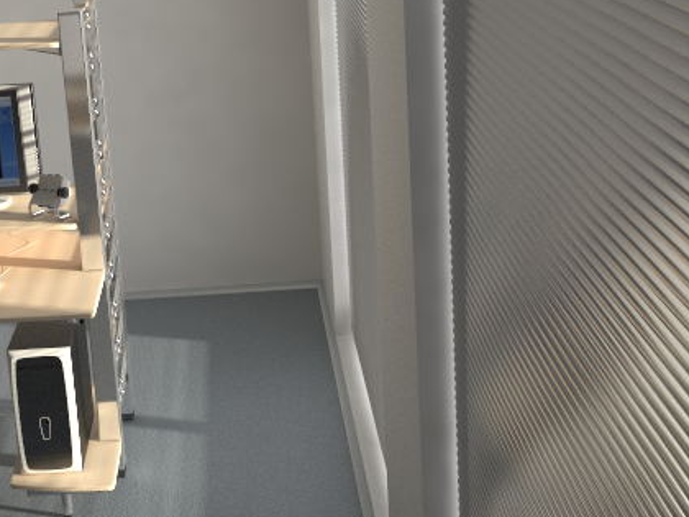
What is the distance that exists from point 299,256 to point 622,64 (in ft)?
16.9

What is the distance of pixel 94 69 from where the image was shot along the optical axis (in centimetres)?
489

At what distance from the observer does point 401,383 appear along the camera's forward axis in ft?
10.8

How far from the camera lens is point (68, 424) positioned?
14.8 feet

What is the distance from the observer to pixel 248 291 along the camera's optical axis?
662 centimetres

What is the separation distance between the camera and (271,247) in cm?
660

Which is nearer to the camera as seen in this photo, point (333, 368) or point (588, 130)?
point (588, 130)

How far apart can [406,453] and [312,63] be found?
321cm

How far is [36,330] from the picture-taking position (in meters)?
4.60

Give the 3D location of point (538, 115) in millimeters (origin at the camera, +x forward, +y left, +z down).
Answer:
(1907, -246, -184)

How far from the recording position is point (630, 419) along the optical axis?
5.15 feet

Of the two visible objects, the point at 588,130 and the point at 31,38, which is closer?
the point at 588,130

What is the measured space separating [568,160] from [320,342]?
14.0ft

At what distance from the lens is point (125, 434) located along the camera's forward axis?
5.17 metres

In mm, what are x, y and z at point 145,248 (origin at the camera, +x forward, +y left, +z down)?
(6551, 902, -43)

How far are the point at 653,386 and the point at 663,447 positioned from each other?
0.06 meters

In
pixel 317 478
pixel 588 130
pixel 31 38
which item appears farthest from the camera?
pixel 317 478

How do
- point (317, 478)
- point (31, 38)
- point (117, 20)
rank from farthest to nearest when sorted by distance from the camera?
1. point (117, 20)
2. point (317, 478)
3. point (31, 38)

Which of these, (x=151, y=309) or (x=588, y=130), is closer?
(x=588, y=130)

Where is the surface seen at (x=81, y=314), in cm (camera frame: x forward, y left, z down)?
(422, 77, 17)

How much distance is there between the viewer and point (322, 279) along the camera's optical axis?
6.65 m

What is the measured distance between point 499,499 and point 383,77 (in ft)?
3.60

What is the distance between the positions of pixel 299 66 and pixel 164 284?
3.84 feet
